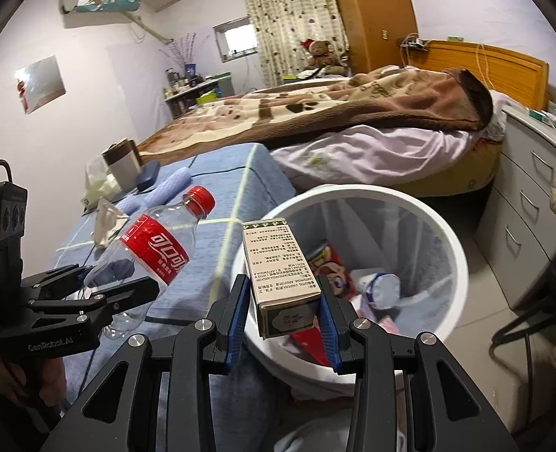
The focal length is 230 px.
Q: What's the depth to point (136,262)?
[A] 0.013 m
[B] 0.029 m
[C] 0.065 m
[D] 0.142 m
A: D
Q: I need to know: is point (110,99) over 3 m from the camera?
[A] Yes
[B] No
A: B
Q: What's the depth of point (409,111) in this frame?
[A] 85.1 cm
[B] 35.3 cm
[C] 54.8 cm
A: C
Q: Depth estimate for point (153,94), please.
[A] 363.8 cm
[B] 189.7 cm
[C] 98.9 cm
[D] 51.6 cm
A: B
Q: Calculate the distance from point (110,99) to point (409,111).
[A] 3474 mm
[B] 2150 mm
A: B
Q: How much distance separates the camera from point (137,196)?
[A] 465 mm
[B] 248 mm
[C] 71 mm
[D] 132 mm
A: A
